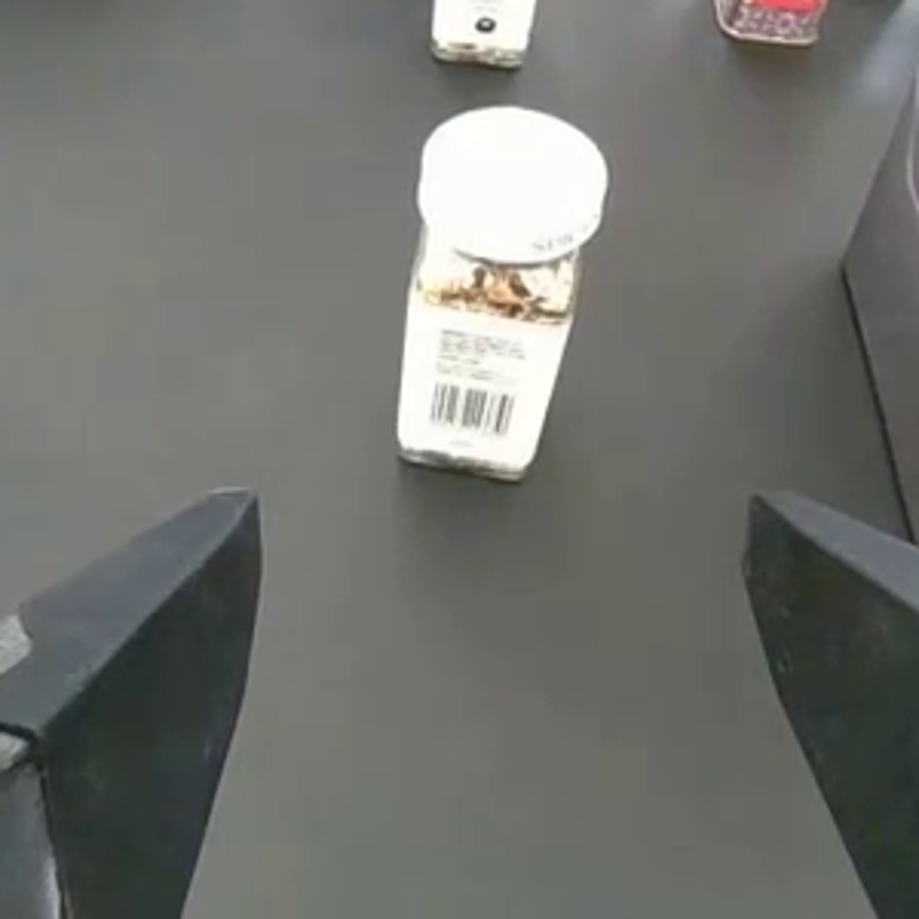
the white-lidded jar at column 513, row 166 depth from viewpoint: 24.2 cm
the white-lidded jar at column 513, row 166 grasp width: 4.2 cm
